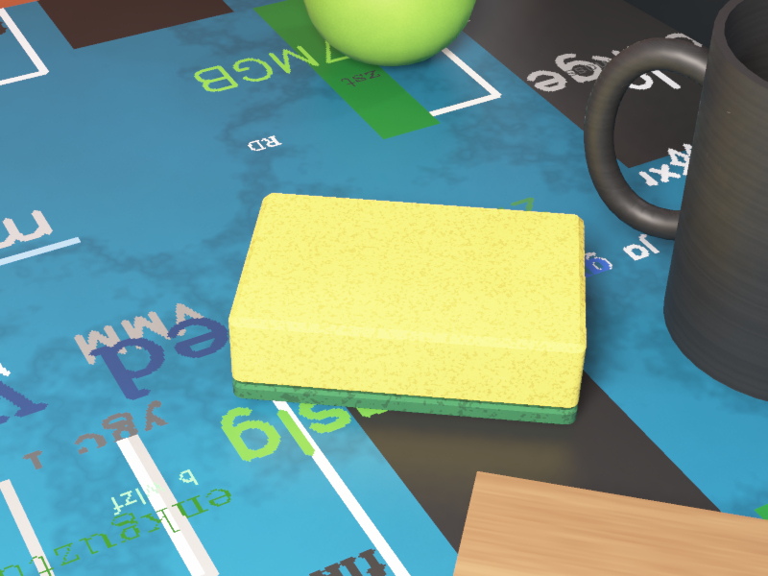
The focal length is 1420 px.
Prompt: What is the depth value of the mug at (715, 196)?
Response: 417 mm

Prompt: Estimate the depth separation of the spot at (148, 237) relative to the spot at (375, 337).
Response: 85 mm

Prompt: does the camera sit more than 640 mm from the sponge at (412, 308)
Response: No

Prompt: If I'm looking through this camera, how far away is the spot at (467, 498)?
Response: 405 mm

Prompt: Answer this for the image: the spot at (619, 248) closer to the camera than the spot at (759, 193)?
Response: No

Prompt: nearer the camera? the spot at (420, 1) or the spot at (419, 397)
Response: The spot at (419, 397)

